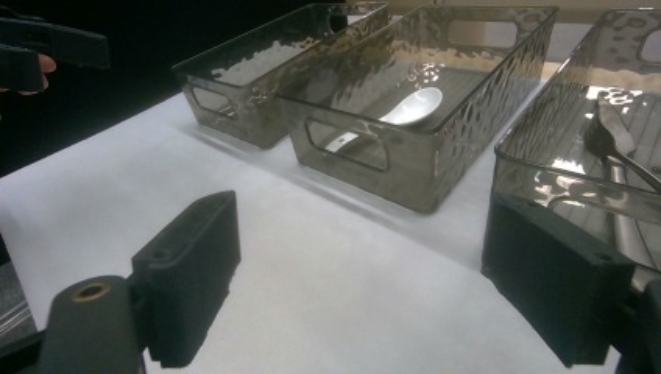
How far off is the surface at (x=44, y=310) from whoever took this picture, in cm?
25.7 centimetres

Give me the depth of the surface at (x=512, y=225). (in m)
0.082 metres

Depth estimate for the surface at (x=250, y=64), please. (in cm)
49.0 centimetres

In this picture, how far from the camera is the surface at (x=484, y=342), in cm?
18.5 centimetres

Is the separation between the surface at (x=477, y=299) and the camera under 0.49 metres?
yes

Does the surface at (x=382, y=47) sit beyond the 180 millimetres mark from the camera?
yes

